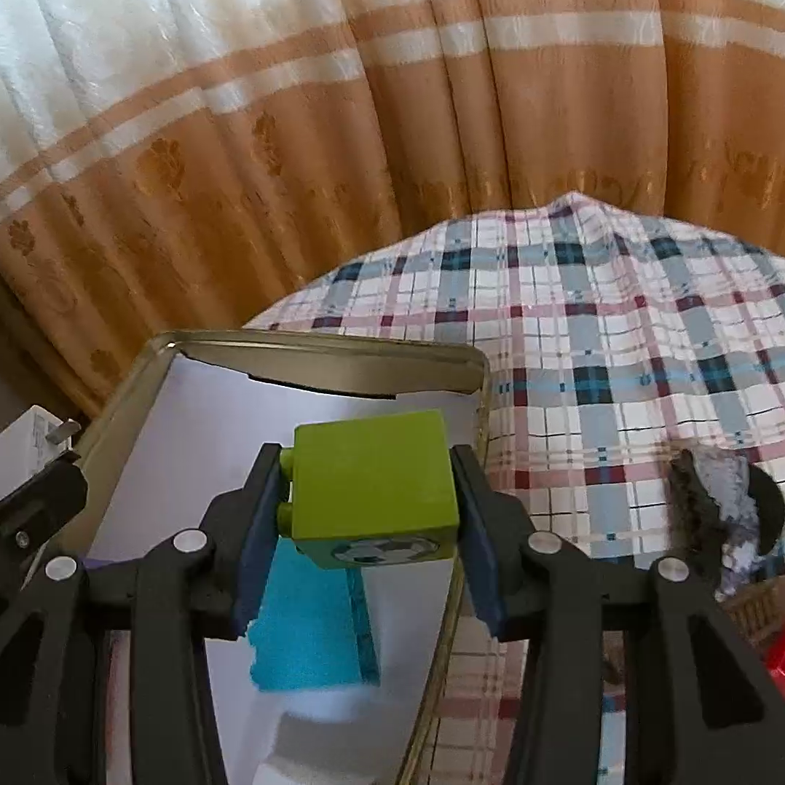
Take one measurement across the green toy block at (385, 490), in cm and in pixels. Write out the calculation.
Actual size: about 3.9 cm
Endpoints: (286, 501), (455, 483)
Size in the image = sqrt((455 - 286)^2 + (501 - 483)^2) = 170 px
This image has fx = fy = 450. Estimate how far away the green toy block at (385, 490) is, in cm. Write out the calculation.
Distance = focal length * actual size / size in the image = 450 * 3.9 / 170 = 10.3 cm
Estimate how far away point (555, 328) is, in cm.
24.6
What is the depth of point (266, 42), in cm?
43.1
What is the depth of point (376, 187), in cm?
50.2
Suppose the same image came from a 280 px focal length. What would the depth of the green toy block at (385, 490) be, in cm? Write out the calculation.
Distance = focal length * actual size / size in the image = 280 * 3.9 / 170 = 6.4 cm
